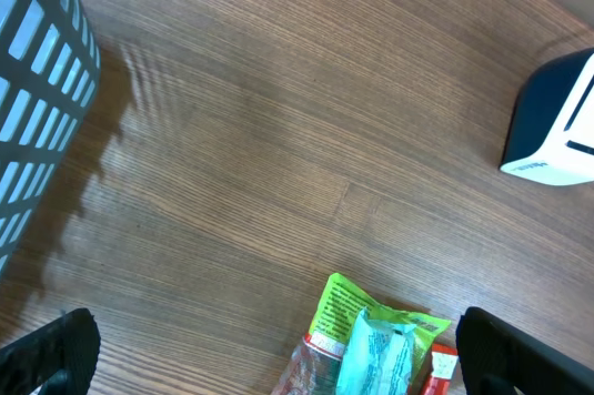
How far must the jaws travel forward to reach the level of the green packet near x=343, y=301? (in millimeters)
189 millimeters
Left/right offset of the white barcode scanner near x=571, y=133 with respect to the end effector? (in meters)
0.263 meters right
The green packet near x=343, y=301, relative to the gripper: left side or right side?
Right
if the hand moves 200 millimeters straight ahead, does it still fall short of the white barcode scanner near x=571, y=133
Yes
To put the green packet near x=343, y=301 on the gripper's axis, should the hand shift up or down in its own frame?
Down
